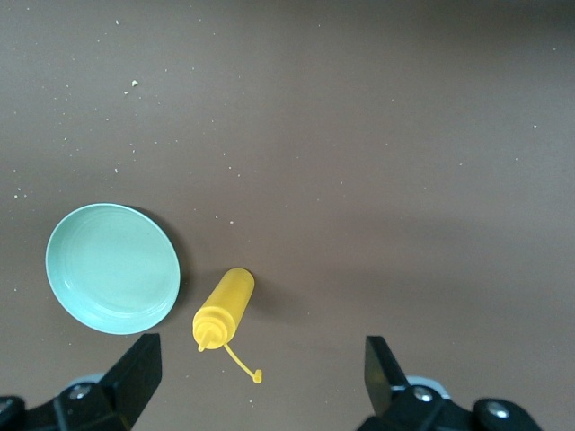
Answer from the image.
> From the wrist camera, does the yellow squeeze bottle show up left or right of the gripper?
Left.
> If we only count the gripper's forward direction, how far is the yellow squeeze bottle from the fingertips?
~201 millimetres.
